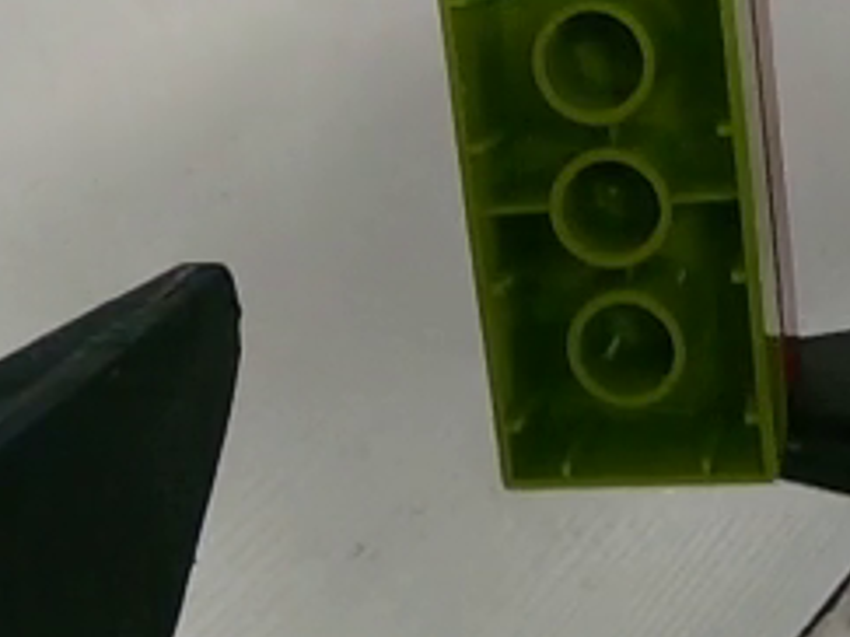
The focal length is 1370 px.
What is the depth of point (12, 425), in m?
0.10
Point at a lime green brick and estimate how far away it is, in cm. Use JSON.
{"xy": [599, 26], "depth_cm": 14.7}
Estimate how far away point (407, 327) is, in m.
0.32
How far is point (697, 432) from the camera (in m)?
0.15
